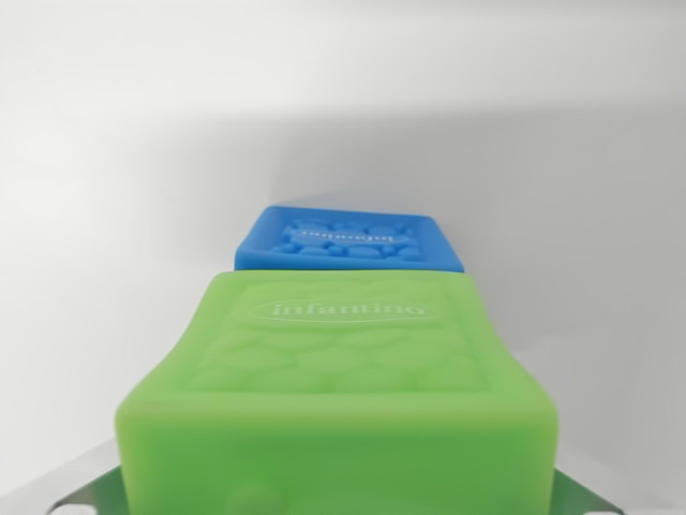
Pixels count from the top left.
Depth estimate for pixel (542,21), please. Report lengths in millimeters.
approx. 155 mm
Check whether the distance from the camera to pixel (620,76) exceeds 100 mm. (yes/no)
yes
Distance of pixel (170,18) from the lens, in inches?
approx. 6.1 in
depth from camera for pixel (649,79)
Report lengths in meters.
approx. 0.159 m
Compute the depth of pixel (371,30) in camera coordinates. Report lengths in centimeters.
approx. 15.6 cm
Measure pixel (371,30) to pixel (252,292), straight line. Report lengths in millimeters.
approx. 91 mm
